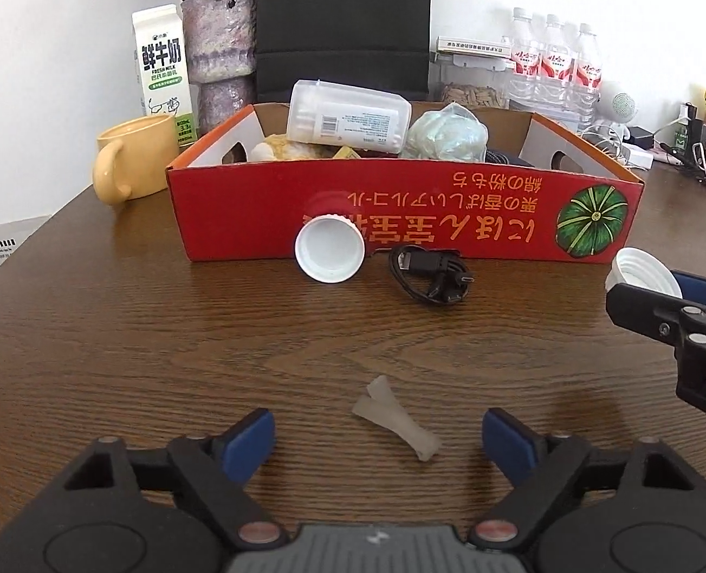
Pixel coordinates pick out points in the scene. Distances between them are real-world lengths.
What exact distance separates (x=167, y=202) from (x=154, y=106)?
0.811ft

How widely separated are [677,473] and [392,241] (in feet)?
0.707

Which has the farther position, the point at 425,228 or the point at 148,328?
the point at 425,228

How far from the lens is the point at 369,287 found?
243 mm

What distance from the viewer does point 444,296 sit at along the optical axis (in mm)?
218

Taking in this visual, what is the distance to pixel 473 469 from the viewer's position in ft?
0.470

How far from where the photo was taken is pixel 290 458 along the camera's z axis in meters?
0.150

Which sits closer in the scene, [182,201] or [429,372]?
[429,372]

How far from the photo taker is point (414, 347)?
0.657 feet

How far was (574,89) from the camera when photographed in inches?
22.20

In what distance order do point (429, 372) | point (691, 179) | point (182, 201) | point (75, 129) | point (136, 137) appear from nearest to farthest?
point (429, 372), point (182, 201), point (136, 137), point (691, 179), point (75, 129)

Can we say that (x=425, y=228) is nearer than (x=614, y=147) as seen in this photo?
Yes

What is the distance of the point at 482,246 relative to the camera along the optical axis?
26.1cm

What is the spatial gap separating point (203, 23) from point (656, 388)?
0.667m

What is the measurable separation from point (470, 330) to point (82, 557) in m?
0.200

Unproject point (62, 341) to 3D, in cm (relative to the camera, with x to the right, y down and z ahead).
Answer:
(-18.8, 3.1, 20.9)

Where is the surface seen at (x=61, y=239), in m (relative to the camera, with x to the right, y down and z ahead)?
(-0.297, -0.054, 0.332)

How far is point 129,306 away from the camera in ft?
0.773

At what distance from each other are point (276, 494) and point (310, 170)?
0.570 ft

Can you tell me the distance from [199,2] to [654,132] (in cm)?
85.8

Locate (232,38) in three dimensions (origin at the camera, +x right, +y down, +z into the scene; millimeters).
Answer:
(-184, -371, 501)

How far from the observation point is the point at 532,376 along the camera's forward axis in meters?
0.182

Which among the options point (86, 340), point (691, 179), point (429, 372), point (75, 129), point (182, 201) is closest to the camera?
point (429, 372)
